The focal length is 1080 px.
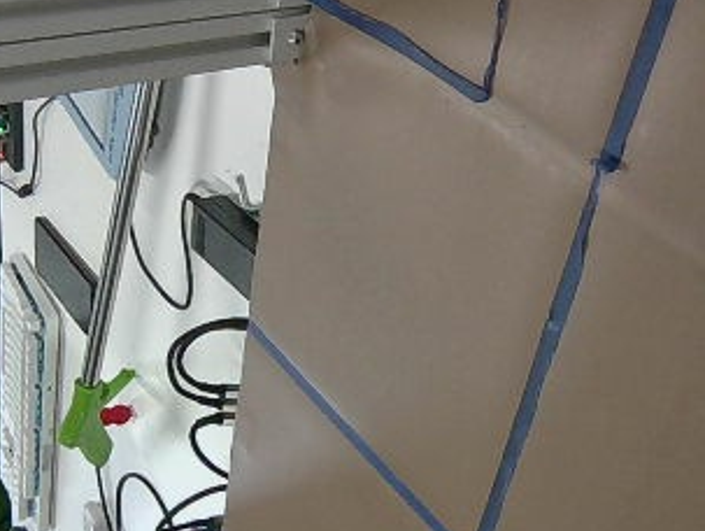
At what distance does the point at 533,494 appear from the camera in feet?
1.763

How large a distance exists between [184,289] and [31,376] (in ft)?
1.485

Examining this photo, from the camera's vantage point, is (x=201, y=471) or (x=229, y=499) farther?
(x=201, y=471)

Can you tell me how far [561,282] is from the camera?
19.30 inches

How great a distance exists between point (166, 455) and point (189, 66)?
640mm

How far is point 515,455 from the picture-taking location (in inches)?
21.38

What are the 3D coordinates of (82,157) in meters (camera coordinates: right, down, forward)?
(-0.275, -0.110, 1.098)

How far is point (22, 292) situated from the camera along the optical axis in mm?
1295

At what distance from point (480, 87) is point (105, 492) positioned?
3.079 feet

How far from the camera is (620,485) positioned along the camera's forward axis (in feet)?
1.600

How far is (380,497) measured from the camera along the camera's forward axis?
2.142 ft

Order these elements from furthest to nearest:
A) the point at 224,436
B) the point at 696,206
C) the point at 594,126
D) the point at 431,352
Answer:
the point at 224,436 → the point at 431,352 → the point at 594,126 → the point at 696,206

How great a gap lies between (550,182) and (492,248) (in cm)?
5.3

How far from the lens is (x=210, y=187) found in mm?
894

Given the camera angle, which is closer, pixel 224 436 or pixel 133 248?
pixel 224 436

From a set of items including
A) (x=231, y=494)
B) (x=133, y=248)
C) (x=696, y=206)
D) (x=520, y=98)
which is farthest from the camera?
(x=133, y=248)

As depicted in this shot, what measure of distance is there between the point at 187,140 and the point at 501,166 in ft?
1.488

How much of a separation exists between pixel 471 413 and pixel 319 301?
135 mm

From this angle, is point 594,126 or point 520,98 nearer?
point 594,126

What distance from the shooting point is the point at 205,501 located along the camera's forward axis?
0.967 metres

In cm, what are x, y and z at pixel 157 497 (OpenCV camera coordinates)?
(-21.1, 25.0, 115.2)

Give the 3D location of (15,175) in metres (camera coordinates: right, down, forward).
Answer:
(-0.399, -0.106, 1.271)

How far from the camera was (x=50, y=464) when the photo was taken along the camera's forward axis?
1443 mm
